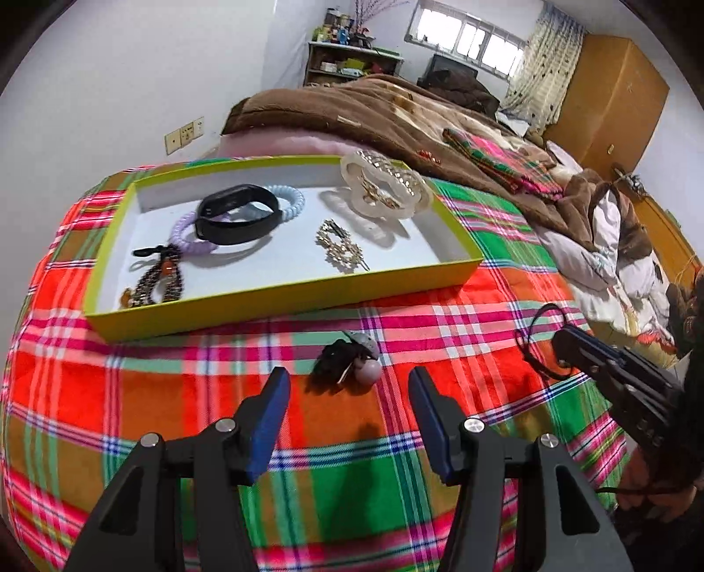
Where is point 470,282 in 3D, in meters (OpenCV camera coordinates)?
(0.107, -0.017, 0.218)

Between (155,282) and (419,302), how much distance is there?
0.617ft

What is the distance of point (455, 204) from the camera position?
29.8 cm

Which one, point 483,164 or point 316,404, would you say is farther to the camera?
point 483,164

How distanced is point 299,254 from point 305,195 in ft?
0.269

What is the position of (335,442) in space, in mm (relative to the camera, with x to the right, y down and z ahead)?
(-6, 72, 126)

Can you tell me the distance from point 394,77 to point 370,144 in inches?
55.50

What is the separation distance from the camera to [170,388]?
0.120m

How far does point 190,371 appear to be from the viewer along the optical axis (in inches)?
5.06

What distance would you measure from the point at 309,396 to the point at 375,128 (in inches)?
17.84

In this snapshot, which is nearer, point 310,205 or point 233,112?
point 310,205

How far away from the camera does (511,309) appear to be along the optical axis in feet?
0.689

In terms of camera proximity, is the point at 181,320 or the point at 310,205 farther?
the point at 310,205

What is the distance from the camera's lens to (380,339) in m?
0.168

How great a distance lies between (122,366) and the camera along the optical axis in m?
0.116

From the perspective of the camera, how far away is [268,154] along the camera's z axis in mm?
379

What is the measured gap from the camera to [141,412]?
0.352ft

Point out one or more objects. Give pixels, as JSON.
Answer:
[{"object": "black hair tie", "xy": [348, 359]}]
